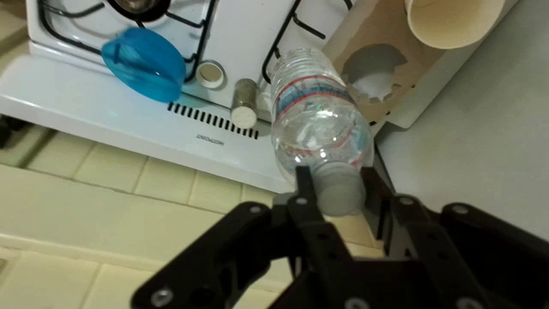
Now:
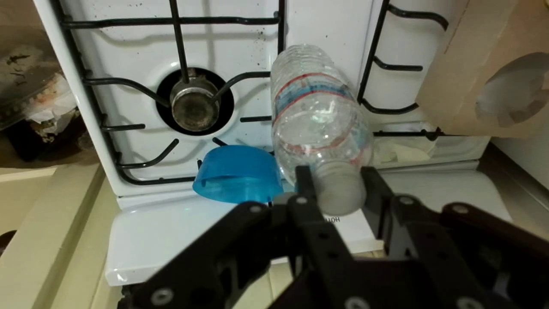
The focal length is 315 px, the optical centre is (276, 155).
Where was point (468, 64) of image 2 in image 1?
[345, 34]
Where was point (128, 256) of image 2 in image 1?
[17, 89]
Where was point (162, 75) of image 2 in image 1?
out of view
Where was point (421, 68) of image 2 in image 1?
[324, 36]
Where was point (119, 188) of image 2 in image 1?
[34, 30]
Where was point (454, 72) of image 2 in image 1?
[338, 41]
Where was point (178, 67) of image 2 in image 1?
out of view
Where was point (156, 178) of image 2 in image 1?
[75, 40]
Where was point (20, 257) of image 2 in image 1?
out of view
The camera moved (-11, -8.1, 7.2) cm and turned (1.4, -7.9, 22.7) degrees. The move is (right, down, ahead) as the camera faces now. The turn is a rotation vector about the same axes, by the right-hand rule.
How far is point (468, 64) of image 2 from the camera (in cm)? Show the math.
In image 1: (345, 34)
Lens distortion: small
Corrected for the turn = (345, 34) rotated by (-1.4, 7.9, -22.7) degrees = (337, 13)
Parallax in x = 337 − 468 = -131 px
Pixels from centre = 337 − 276 = 61 px
Depth = (focal length × move right − pixels from centre × move ahead) / parallax = (315 × (-11) − 61 × 7.2) / (-131) = (-3465 − 439.2) / (-131) = -3904.2 / (-131) = 29.8 cm
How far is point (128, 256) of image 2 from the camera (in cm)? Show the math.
In image 1: (17, 89)
Lens distortion: small
Corrected for the turn = (17, 89) rotated by (-1.4, 7.9, -22.7) degrees = (79, 189)
Parallax in y = 189 − 256 = -67 px
Pixels from centre = 189 − 155 = 34 px
Depth = (focal length × move down − pixels from centre × move ahead) / parallax = (315 × (-8.1) − 34 × 7.2) / (-67) = (-2551.5 − 244.8) / (-67) = -2796.3 / (-67) = 41.7 cm
